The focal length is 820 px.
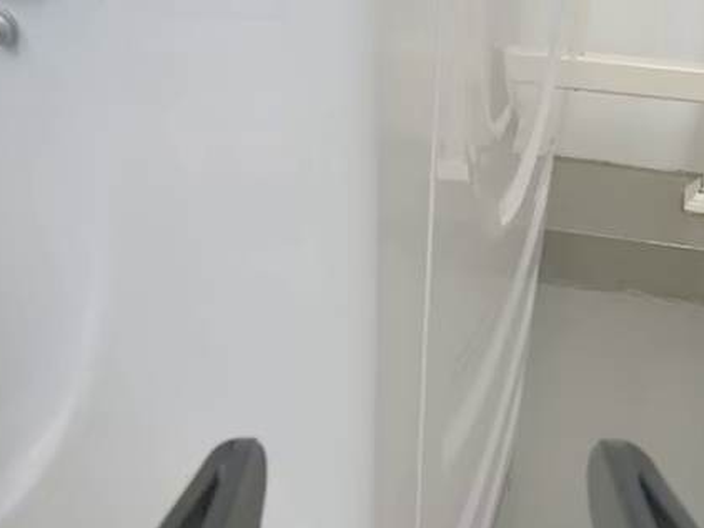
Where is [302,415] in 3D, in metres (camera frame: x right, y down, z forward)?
(-0.014, 0.041, 0.219)

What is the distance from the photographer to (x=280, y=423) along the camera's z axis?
223mm

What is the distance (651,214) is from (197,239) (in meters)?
0.967

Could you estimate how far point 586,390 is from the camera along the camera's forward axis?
847 millimetres

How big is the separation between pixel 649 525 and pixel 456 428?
0.901 feet

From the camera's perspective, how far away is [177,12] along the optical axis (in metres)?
0.181

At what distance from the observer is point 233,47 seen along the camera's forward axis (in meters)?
0.180

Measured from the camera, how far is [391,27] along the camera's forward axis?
0.183 m

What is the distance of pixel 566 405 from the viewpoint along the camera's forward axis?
824 mm

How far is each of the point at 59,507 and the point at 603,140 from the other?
1057mm

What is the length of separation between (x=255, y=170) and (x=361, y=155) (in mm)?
25

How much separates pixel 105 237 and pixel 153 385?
1.71 inches

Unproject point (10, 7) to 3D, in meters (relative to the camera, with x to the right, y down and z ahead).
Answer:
(-0.084, -0.062, 0.216)

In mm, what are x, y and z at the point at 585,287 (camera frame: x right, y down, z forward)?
(300, 30, 1054)

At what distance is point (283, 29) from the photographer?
0.175m

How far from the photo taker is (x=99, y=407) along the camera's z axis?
0.242m

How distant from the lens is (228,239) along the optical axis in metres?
0.202

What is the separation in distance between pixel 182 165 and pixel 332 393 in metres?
0.067
